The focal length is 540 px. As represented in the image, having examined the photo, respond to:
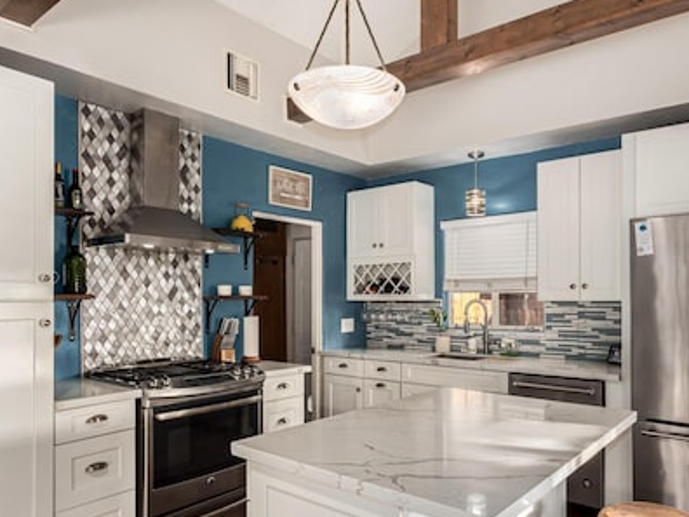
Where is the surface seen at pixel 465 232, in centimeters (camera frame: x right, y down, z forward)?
(104, -22, 456)

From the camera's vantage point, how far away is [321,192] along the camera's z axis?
4.95m

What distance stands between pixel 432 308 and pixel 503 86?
194 centimetres

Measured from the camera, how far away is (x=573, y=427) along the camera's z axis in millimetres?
1915

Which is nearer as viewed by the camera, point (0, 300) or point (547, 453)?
point (547, 453)

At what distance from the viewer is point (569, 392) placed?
10.9ft

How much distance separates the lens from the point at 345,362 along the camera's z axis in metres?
4.58

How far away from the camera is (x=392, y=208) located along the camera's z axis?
4.80 m

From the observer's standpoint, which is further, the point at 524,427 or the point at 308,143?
the point at 308,143

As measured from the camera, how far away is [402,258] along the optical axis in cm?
471

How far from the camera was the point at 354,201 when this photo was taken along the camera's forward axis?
5100 millimetres

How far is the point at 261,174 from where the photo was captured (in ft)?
14.6

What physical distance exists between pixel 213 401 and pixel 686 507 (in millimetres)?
2752

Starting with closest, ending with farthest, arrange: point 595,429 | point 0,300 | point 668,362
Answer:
point 595,429 → point 0,300 → point 668,362

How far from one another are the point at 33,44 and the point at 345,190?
9.47 feet

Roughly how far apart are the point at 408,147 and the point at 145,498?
3157 mm

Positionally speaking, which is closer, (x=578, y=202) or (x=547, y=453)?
(x=547, y=453)

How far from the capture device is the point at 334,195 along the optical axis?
509 centimetres

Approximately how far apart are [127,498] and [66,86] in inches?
89.1

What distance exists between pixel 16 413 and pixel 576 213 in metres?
3.50

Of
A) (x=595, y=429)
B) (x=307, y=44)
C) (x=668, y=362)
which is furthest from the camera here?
(x=307, y=44)

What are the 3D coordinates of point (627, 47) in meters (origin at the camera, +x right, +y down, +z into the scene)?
(1.74, -1.29, 3.30)

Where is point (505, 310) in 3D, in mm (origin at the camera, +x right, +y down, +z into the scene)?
(1357, 441, 4427)
